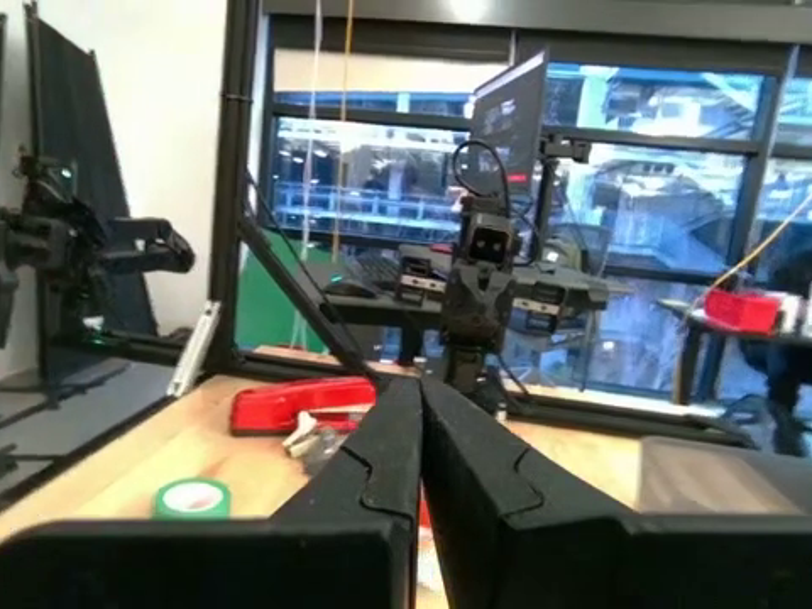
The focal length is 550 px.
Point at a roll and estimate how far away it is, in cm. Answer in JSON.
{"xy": [195, 498], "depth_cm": 44.2}
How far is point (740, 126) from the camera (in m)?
3.434
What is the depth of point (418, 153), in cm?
369.4
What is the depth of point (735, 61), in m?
3.356
